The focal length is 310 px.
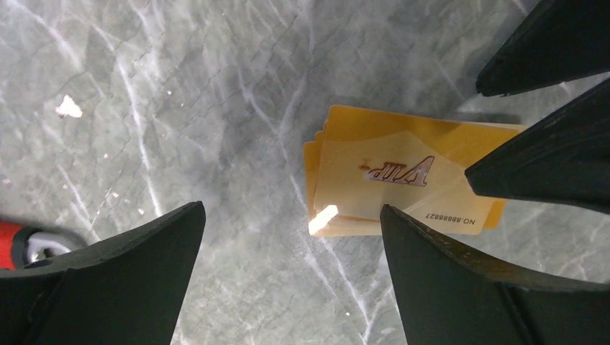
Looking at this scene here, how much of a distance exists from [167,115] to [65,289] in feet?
0.33

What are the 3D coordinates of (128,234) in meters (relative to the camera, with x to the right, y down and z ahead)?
(-0.056, 0.019, 0.099)

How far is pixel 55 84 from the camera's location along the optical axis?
0.15 meters

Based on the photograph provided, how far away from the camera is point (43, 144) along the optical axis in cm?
15.9

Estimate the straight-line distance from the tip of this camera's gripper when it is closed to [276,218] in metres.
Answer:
0.02

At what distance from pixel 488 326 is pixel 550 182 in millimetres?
53

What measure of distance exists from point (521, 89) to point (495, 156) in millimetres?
43

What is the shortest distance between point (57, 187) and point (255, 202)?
110 mm

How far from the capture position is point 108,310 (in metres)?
0.08

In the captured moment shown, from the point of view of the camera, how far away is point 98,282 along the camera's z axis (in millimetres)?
73

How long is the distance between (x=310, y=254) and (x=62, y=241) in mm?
141

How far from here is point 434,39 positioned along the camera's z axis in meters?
0.13

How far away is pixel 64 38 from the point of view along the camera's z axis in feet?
0.45

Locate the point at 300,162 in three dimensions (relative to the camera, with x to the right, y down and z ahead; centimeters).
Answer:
(-0.2, -0.6, 15.4)

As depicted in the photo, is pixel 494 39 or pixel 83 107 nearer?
pixel 494 39

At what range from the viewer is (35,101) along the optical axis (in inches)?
5.89

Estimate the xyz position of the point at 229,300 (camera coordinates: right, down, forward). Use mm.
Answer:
(-47, 79, 195)

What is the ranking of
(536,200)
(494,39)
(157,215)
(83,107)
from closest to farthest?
(536,200), (494,39), (83,107), (157,215)

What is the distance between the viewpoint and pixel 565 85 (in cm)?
13.3

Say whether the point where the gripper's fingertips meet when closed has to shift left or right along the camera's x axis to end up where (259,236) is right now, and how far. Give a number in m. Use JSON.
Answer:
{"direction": "left", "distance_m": 0.019}

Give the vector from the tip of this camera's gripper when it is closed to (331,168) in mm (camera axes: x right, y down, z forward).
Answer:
(19, -20, -1)

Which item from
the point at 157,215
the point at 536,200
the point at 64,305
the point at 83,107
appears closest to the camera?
the point at 64,305

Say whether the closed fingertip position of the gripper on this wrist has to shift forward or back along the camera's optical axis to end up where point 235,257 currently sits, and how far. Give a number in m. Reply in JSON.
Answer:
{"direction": "forward", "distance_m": 0.032}

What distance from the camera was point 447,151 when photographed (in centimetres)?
14.1

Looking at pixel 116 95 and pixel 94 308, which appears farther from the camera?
pixel 116 95

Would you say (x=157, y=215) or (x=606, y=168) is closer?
(x=606, y=168)

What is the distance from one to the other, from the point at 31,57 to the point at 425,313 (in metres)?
0.20
